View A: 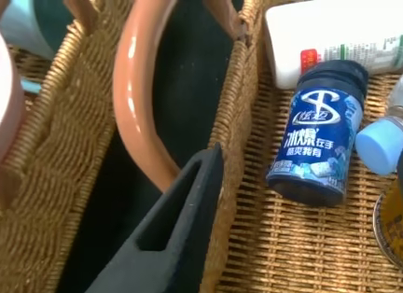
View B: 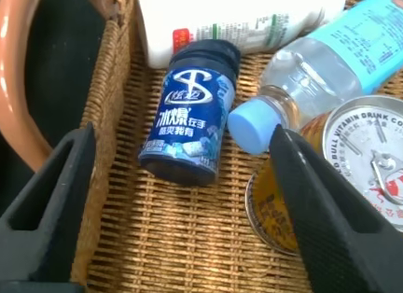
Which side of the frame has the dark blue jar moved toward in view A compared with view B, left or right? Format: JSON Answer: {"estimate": "right"}
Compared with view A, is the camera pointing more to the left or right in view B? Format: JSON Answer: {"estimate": "right"}
